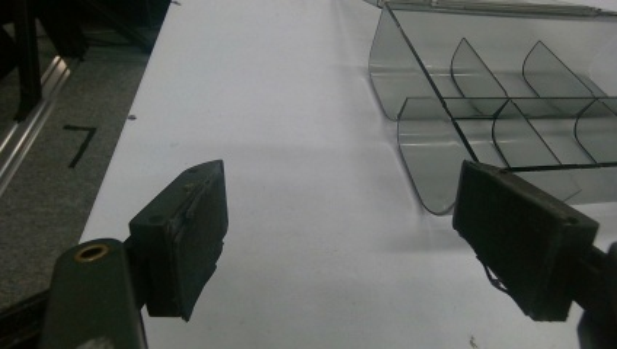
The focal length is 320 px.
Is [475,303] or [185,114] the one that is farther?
[185,114]

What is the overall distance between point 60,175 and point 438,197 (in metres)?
1.099

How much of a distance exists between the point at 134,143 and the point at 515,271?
165 mm

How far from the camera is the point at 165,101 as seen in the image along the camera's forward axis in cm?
17.8

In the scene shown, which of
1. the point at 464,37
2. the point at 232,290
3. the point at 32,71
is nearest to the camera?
the point at 232,290

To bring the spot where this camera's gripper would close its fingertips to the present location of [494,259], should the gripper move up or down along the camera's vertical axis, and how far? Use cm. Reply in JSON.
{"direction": "down", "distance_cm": 2.0}

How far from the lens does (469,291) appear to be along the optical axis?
0.431 ft

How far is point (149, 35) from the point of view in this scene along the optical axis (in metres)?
1.281

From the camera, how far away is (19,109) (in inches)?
40.82

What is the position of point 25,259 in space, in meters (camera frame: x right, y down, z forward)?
(-0.693, 0.208, 0.767)

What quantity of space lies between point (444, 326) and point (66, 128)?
4.088 feet

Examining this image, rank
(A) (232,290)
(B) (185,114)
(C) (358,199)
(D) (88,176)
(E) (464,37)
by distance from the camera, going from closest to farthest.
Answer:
(A) (232,290), (C) (358,199), (B) (185,114), (E) (464,37), (D) (88,176)

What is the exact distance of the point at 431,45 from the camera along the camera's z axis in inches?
8.13

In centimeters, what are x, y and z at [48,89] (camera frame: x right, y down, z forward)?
(-91.9, -30.2, 110.8)

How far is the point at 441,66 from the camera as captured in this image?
0.719 ft

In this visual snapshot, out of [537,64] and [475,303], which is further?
[537,64]

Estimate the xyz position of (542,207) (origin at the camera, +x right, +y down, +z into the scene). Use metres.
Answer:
(0.050, 0.007, 0.067)

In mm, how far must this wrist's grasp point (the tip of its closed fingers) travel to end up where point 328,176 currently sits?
48

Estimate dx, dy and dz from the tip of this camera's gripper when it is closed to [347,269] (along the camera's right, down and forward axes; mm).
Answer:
(6, 38, 19)

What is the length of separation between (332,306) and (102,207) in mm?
105

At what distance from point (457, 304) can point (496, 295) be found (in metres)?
0.019

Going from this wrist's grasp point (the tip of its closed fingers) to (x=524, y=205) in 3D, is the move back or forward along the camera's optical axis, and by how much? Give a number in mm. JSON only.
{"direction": "back", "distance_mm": 41}

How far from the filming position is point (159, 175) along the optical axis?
0.485 feet

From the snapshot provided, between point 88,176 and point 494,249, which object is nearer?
point 494,249

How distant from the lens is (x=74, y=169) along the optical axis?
0.929m

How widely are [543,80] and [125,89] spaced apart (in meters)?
1.281

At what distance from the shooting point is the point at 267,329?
4.48 inches
